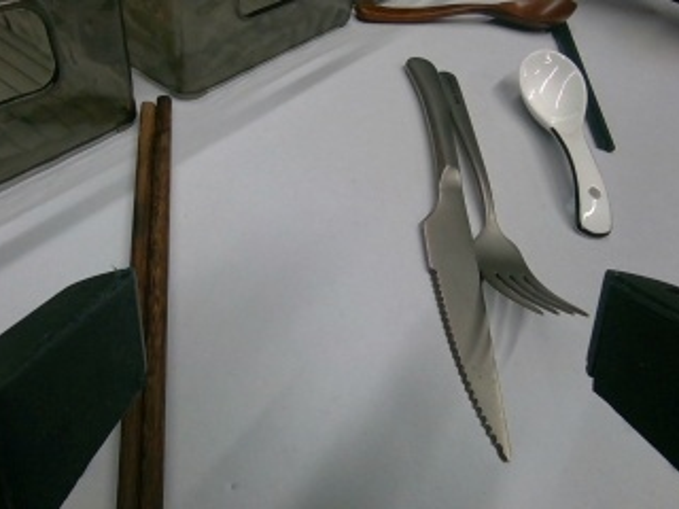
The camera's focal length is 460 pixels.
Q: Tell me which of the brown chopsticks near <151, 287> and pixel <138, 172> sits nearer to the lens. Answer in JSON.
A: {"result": "brown chopsticks near <151, 287>"}
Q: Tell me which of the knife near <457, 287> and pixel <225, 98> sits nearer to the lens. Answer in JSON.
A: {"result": "knife near <457, 287>"}
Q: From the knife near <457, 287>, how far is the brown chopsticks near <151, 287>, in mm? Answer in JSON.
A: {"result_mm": 112}
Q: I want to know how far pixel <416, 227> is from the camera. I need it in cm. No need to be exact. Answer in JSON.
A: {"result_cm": 20}
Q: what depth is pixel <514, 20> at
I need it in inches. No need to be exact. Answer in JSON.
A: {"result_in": 14}
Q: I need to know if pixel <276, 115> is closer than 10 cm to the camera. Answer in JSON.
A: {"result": false}
